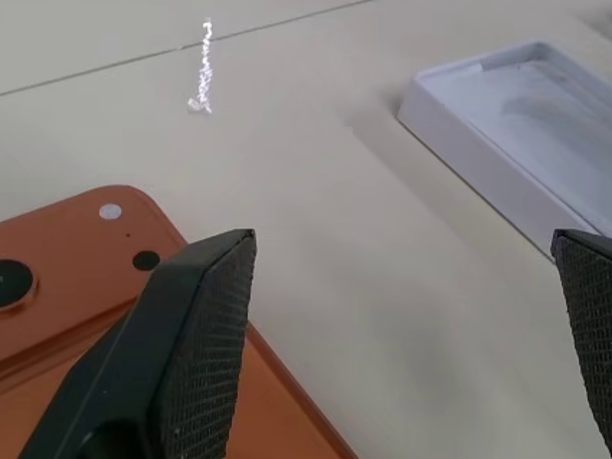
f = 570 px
[INFO] the point at x=232, y=389 or the point at x=346, y=107 nearer camera: The point at x=232, y=389
[INFO] the point at x=304, y=114 or the point at x=180, y=341 nearer camera: The point at x=180, y=341
[INFO] the point at x=379, y=383 or the point at x=290, y=104 nearer camera: The point at x=379, y=383
[INFO] the point at x=504, y=82 z-depth: 0.264m
